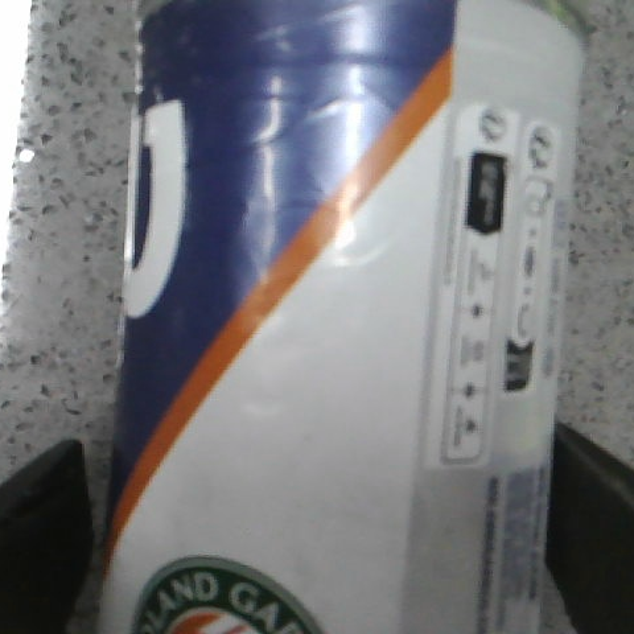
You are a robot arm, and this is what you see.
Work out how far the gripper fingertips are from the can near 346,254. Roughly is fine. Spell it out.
Five centimetres.
